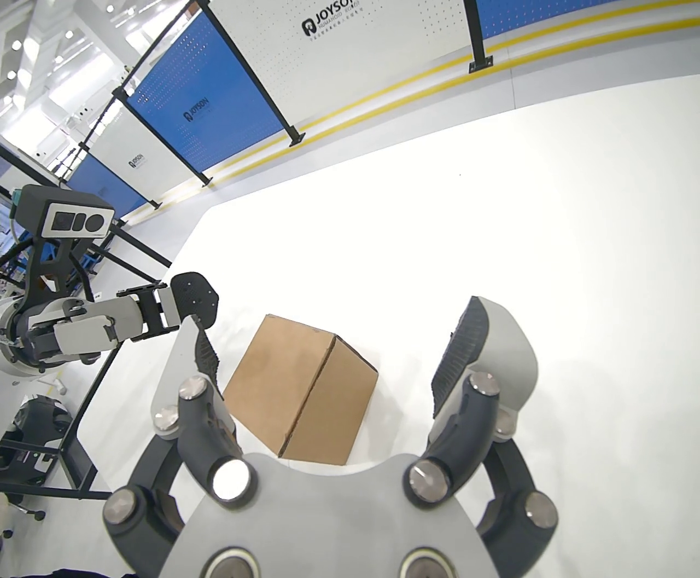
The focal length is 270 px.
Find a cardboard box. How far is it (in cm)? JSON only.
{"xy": [299, 388], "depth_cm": 17.6}
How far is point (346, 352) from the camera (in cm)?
19.8
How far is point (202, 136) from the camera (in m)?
1.941
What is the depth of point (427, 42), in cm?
126.3
